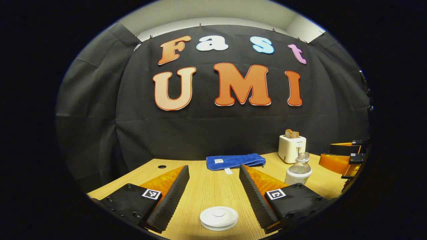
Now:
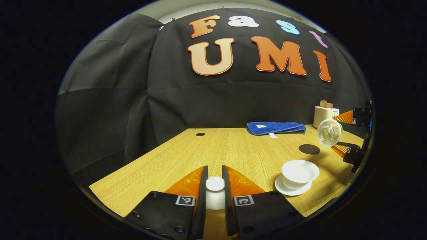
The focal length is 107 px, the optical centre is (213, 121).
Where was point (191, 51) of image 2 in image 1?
[155, 82]
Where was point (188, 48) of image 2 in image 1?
[153, 77]
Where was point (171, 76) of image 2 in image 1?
[137, 108]
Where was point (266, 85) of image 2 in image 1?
[224, 120]
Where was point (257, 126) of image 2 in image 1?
[215, 160]
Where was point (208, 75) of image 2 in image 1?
[169, 110]
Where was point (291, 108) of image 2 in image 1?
[252, 140]
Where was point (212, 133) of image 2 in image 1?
[172, 166]
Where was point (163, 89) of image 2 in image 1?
[130, 120]
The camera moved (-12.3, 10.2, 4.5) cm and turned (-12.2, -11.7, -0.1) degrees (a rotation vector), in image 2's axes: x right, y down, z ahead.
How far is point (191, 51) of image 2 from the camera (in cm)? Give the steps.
In image 1: (155, 82)
Lens distortion: too large to triangulate
Estimated depth ≈ 55.8 cm
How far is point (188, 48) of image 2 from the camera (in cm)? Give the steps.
In image 1: (153, 77)
Lens distortion: too large to triangulate
Estimated depth ≈ 54.8 cm
